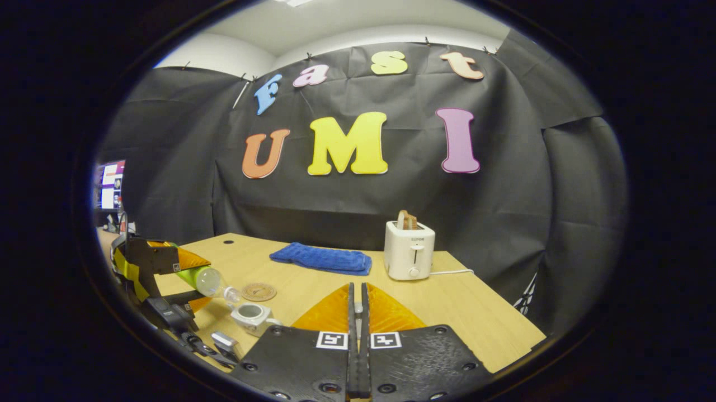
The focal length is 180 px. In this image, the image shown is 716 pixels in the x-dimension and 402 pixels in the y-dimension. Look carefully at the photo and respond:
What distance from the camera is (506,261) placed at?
1.711 feet

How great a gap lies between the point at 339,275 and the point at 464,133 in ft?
2.358

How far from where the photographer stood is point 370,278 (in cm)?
49.6

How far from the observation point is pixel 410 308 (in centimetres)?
32.6

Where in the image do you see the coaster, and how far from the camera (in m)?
[258, 291], 0.350 m

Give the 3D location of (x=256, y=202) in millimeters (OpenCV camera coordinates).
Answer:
(-546, -10, 840)

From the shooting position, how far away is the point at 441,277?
0.463 m

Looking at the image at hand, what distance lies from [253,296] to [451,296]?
1.592ft

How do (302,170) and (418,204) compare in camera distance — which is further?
(302,170)

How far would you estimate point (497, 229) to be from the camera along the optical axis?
0.544 m

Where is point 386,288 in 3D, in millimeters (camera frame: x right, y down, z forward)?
(71, 256, 427)

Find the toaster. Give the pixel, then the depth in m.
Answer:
(409, 250), 0.450 m

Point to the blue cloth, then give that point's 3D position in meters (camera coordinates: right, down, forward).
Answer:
(320, 258), at (-0.138, 0.216, 0.594)

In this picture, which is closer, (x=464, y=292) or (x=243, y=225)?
(x=464, y=292)

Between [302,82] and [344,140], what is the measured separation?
62.3 cm

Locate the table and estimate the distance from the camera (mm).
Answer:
[481, 318], 229 mm

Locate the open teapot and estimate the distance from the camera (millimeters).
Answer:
(250, 314), 198 millimeters

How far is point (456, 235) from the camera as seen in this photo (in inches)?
24.70

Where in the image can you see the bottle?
[204,279]

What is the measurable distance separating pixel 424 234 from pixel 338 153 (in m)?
0.522

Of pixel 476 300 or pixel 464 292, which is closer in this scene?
pixel 476 300

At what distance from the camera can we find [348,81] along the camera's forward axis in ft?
2.433

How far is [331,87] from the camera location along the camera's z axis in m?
0.762
